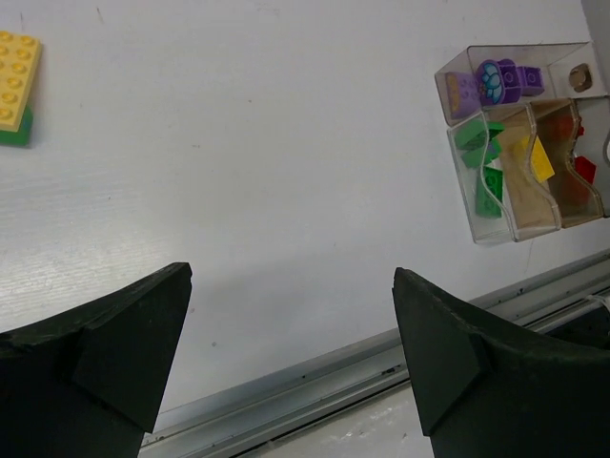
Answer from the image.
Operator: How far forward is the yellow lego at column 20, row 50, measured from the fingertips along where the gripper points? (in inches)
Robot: 9.3 in
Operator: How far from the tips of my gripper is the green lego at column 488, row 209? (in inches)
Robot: 15.0 in
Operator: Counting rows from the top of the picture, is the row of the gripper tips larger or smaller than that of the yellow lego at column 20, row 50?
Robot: Larger
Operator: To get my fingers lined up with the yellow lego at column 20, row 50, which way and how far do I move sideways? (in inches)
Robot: Left: 9.4 in
